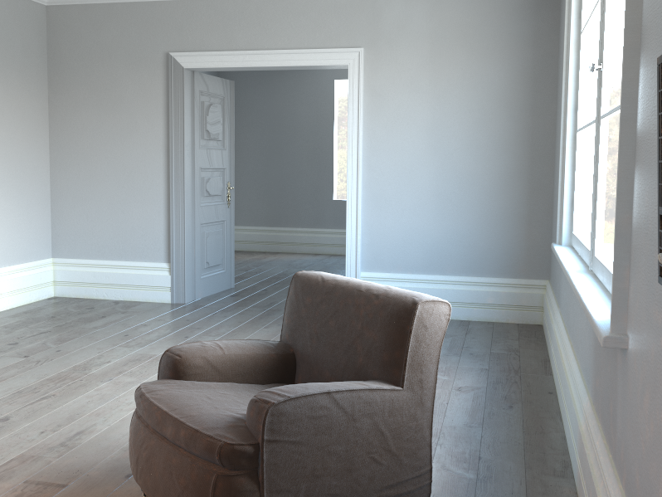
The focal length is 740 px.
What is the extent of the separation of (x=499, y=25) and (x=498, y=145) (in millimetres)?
938

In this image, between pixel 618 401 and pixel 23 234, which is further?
pixel 23 234

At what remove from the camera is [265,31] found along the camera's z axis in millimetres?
6173

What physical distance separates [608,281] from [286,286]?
16.6ft

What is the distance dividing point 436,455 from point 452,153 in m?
3.23

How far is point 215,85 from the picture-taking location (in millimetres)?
6913

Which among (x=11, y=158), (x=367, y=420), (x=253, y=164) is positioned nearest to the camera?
(x=367, y=420)

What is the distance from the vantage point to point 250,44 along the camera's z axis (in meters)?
6.22

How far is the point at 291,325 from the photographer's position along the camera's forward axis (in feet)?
9.86

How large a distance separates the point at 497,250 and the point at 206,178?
9.00 feet

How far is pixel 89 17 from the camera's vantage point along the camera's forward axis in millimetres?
6542

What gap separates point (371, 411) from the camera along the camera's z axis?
2.39 metres

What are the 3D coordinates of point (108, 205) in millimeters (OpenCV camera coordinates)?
(-2020, -392, 6691)

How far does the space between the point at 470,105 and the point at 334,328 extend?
141 inches

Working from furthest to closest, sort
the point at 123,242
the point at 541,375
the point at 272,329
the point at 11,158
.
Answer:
the point at 123,242 → the point at 11,158 → the point at 272,329 → the point at 541,375

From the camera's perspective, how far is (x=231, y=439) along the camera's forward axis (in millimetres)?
2174

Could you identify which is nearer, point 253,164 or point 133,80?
point 133,80

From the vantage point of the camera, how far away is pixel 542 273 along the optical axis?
585cm

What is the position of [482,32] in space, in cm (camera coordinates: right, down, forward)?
(120, -170, 576)

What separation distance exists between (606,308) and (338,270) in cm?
642

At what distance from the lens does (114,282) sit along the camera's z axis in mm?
6708

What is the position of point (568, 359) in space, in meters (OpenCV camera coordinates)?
(1.17, 0.55, 3.61)

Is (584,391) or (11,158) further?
(11,158)
